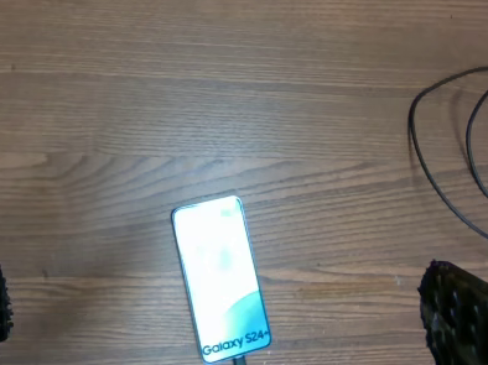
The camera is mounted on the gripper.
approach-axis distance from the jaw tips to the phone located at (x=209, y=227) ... 27.2 cm
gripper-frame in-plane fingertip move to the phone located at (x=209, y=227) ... 0.9 cm to the right and 19.4 cm down
